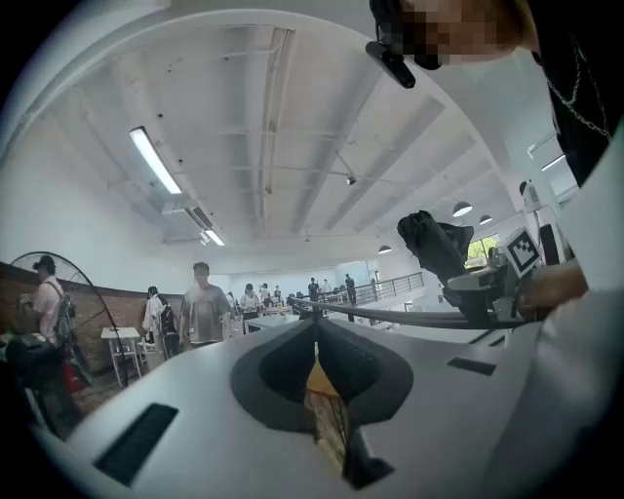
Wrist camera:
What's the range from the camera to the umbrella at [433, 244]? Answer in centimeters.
25.4 cm
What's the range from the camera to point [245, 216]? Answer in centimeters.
382.9 cm
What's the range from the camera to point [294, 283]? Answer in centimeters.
560.8 cm
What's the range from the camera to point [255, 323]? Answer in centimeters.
254.4 cm
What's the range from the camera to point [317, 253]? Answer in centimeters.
566.6 cm
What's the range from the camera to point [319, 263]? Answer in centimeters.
558.9 cm
